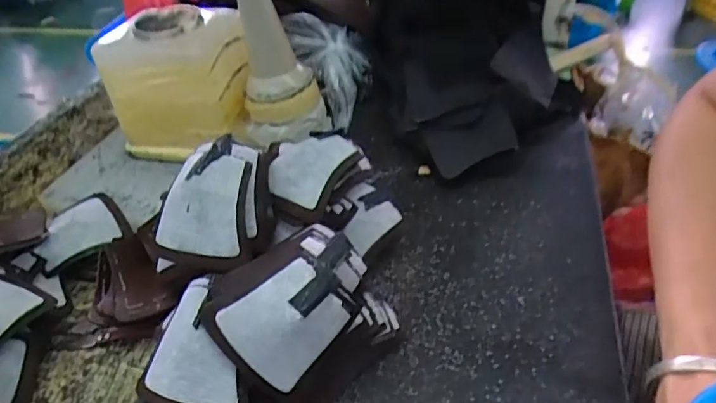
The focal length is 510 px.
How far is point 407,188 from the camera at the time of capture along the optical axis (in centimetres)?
47.6

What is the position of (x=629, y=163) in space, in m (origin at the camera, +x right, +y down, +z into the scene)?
(0.345, -0.048, 0.649)

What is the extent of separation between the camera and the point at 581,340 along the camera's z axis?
0.345 metres

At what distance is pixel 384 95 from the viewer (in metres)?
0.574

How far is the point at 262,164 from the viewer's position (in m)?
0.377

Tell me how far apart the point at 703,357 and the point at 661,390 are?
2.5 cm

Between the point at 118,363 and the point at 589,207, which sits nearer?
the point at 118,363

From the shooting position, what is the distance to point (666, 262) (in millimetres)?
302

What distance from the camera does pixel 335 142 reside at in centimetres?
38.2

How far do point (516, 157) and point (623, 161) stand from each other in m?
0.243

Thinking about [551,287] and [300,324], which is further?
[551,287]

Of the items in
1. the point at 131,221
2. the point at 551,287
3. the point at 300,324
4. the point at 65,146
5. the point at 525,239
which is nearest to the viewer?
the point at 300,324

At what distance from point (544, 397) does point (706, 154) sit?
0.191m

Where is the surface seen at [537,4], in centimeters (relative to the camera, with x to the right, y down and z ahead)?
(30.3, -33.1, 85.9)

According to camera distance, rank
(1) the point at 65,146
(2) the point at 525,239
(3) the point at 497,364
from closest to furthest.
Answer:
(3) the point at 497,364 → (2) the point at 525,239 → (1) the point at 65,146

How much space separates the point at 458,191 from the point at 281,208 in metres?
0.178

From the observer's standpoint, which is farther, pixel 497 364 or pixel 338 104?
pixel 338 104

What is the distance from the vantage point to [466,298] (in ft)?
1.236

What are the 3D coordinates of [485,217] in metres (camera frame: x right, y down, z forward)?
(0.109, 0.014, 0.439)

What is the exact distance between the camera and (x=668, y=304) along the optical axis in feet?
0.904

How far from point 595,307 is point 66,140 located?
526mm

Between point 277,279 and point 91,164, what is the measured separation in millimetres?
353

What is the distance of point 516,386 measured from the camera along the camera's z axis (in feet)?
1.058
